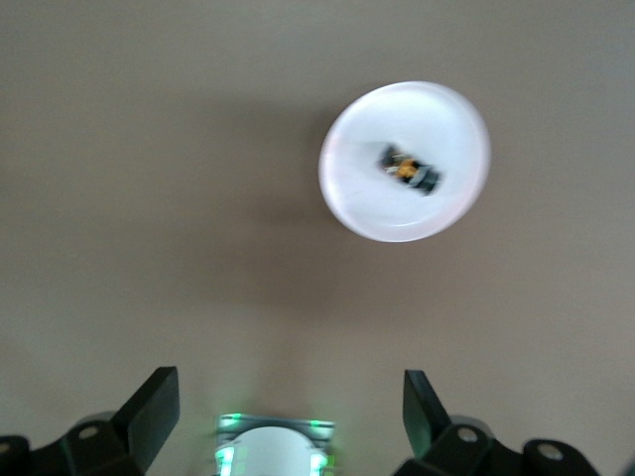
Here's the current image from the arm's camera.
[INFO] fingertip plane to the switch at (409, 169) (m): 0.261
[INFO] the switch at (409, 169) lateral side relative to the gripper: right
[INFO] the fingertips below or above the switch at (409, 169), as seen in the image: below
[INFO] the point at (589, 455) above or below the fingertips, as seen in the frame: below
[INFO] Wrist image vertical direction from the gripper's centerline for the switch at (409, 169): up
